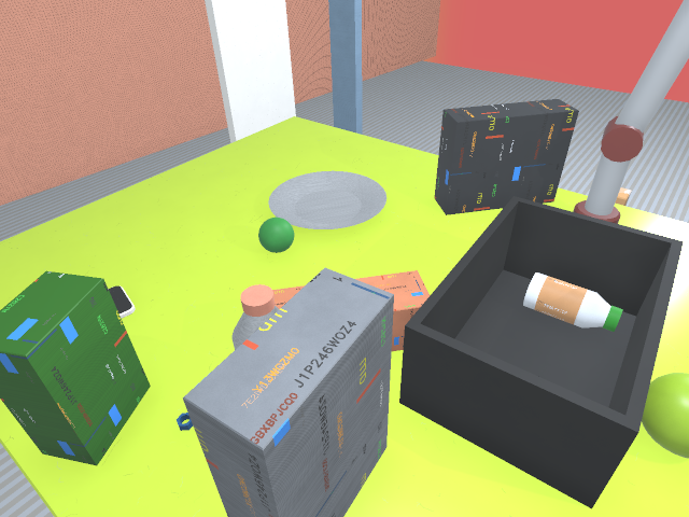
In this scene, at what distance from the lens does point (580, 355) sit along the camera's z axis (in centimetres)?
55.7

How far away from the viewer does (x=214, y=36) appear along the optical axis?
1857mm

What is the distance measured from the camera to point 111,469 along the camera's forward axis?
1.514ft

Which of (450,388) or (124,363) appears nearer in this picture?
(450,388)

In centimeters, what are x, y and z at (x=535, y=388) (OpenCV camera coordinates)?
(15.9, 10.8, 38.5)

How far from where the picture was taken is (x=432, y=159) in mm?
1011

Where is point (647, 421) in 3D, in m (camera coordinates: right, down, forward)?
(0.295, 0.159, 0.450)

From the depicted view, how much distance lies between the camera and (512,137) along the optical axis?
0.757 metres

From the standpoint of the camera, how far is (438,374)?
17.68 inches

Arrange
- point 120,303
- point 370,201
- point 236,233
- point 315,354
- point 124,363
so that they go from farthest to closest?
1. point 370,201
2. point 236,233
3. point 120,303
4. point 124,363
5. point 315,354

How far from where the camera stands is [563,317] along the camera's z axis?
58.4 cm

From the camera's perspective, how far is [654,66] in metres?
0.613

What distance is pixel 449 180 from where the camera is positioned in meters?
0.787

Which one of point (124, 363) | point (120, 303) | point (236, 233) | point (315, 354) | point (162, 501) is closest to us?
point (315, 354)

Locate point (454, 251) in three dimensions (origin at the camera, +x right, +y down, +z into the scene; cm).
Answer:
(17.6, -1.1, 73.8)

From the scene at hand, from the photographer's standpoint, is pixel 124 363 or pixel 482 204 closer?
pixel 124 363

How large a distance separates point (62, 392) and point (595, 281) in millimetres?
625

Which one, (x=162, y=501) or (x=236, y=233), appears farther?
(x=236, y=233)

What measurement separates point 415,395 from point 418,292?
0.409 feet

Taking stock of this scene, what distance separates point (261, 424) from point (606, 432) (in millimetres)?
277

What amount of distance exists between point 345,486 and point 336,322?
0.537 ft

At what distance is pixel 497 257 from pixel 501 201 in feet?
0.760

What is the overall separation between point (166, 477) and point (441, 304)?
32.4 cm
